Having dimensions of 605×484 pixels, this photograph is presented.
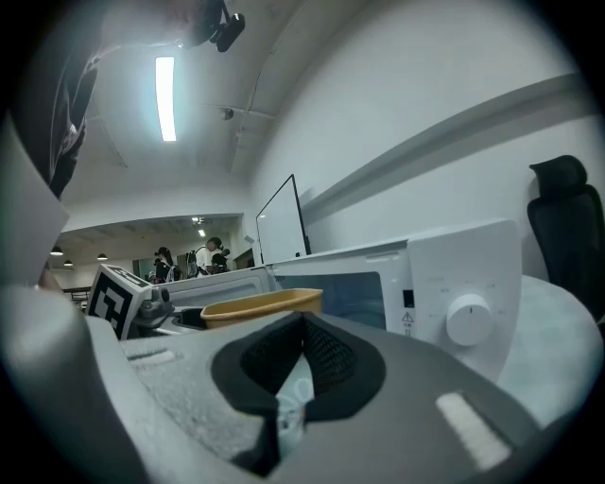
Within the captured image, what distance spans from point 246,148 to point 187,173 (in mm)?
1342

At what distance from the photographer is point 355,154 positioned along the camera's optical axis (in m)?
0.824

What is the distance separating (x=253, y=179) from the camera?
255.1 cm

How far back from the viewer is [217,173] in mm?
2578

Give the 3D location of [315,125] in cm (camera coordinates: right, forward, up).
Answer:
(10.9, 108.5, 104.8)

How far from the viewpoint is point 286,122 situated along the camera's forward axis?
143.9 centimetres

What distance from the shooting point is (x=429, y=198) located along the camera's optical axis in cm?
61.6

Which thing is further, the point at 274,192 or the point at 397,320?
the point at 274,192

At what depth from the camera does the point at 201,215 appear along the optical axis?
7.874 ft

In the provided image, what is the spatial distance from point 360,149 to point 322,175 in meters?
0.375

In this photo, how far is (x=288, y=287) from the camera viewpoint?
401 mm

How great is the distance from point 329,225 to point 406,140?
878mm

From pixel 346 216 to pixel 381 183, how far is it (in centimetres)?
37.3

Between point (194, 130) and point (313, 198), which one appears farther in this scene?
point (194, 130)

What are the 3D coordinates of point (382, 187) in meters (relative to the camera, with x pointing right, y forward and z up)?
(0.523, 0.843, 0.352)

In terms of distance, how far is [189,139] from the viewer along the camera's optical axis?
164.9 centimetres

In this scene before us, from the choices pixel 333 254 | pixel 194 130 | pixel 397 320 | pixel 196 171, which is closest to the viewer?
pixel 397 320

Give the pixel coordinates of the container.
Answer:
(261, 305)
